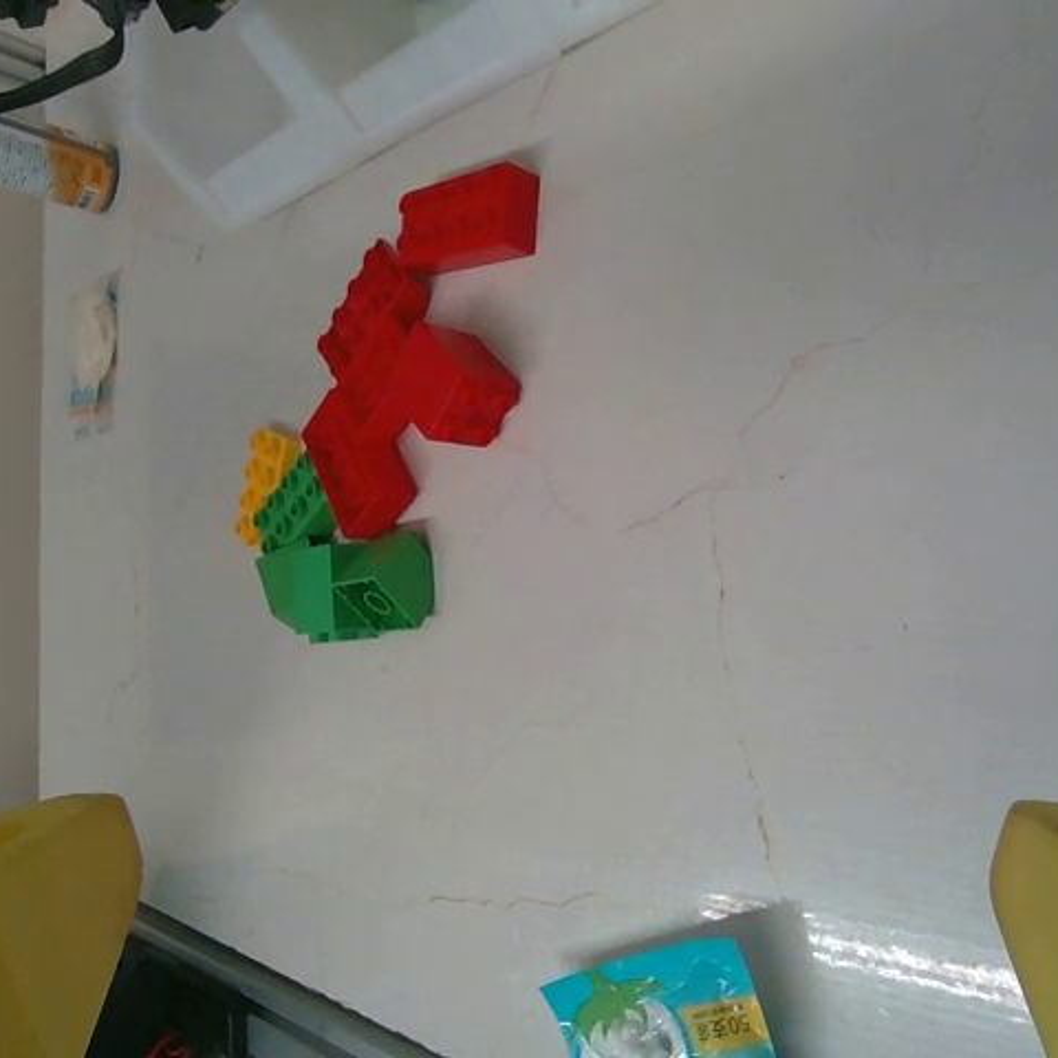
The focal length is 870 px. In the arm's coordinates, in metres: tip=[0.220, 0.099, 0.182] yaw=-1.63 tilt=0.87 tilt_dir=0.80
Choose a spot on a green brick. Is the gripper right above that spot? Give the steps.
Green brick: pixel (296, 516)
Where the gripper would land: (1009, 690)
Gap right in the picture ~ -0.305 m
Gap up in the picture ~ 0.057 m
Picture right, in the arm's axes = (cos(yaw), sin(yaw)) = (cos(-1.63), sin(-1.63)) = (-0.059, -0.998)
Picture up, in the arm's axes = (-sin(yaw), cos(yaw)) = (0.998, -0.059)
Move = gap right * picture right + gap up * picture up = -0.305 * (-0.059, -0.998) + 0.057 * (0.998, -0.059) = (0.075, 0.301) m
Goal = tip + move = (0.220, 0.099) + (0.075, 0.301) = (0.295, 0.400) m
Distance to move = sqrt(0.075**2 + 0.301**2) = 0.310 m
Lined up (within 0.02 m)? 0.310 >= 0.02, so no
